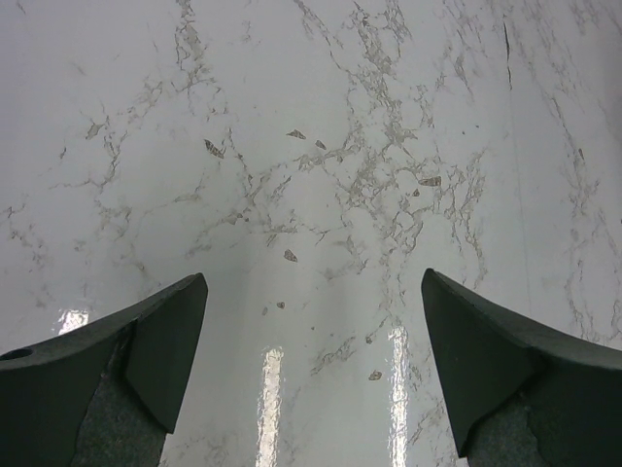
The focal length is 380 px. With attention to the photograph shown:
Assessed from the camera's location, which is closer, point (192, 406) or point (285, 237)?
point (192, 406)

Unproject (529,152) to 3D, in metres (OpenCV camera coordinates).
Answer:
(0.224, -0.087, 0.397)

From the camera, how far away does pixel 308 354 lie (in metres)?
0.252

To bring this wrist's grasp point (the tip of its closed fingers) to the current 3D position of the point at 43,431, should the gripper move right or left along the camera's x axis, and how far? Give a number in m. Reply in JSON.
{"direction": "left", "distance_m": 0.044}

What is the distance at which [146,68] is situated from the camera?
24.6cm

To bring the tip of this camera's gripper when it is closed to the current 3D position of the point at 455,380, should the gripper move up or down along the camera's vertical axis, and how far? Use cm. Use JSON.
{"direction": "down", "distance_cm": 2.6}

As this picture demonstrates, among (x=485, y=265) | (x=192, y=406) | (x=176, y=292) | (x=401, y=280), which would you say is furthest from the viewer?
(x=485, y=265)

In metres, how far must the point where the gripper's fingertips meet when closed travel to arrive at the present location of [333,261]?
0.125

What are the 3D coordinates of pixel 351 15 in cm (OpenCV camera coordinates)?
(3.1, -19.3, 33.2)

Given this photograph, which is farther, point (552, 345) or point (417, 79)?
point (417, 79)

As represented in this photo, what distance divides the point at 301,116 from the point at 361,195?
2.95 inches

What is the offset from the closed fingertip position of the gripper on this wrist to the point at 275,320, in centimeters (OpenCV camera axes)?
(-2.5, 3.7, 9.8)

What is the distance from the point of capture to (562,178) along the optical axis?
1.349 ft

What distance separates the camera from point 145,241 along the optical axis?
224mm

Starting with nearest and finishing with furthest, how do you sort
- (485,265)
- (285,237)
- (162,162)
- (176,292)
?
(176,292) → (162,162) → (285,237) → (485,265)

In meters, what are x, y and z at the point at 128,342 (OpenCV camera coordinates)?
(-0.044, 0.025, 0.089)

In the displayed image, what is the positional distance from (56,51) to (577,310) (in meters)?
0.480

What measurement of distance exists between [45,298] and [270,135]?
0.169 meters

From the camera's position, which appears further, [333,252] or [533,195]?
[533,195]

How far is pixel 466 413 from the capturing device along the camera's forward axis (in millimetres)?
107

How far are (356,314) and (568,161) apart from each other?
32.7cm

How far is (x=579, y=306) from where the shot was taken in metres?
0.378

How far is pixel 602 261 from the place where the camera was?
0.410 meters

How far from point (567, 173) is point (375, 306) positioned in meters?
0.297

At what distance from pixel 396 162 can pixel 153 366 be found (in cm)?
26.0

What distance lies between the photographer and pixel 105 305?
8.23 inches

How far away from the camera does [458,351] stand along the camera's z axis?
0.368 feet
